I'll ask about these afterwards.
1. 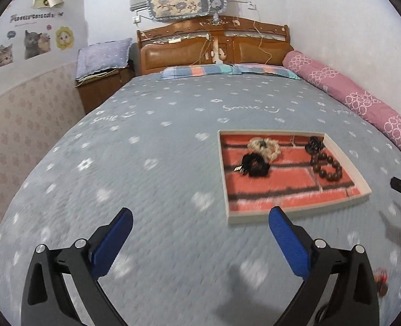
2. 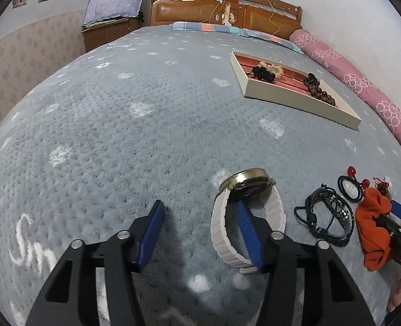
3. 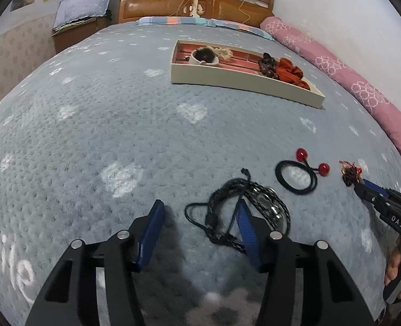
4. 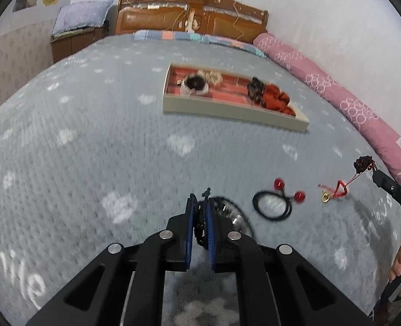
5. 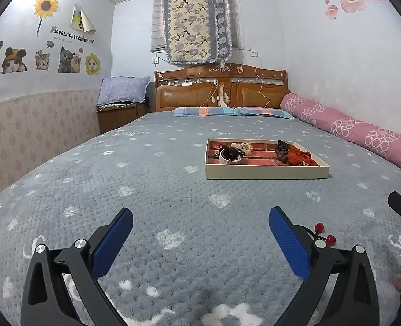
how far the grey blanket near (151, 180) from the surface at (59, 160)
0.464 metres

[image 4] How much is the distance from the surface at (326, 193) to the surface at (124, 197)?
0.301 metres

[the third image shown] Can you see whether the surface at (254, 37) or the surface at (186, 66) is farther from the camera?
the surface at (254, 37)

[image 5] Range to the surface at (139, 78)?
1.848 metres

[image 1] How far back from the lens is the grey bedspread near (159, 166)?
0.362 metres

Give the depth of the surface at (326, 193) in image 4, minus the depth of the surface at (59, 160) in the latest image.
-0.260 metres

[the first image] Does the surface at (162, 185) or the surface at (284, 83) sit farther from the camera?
the surface at (284, 83)

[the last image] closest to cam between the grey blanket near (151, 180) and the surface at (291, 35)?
the grey blanket near (151, 180)

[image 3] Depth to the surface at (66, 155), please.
0.134 metres

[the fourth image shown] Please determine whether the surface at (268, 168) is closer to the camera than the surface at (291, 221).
no

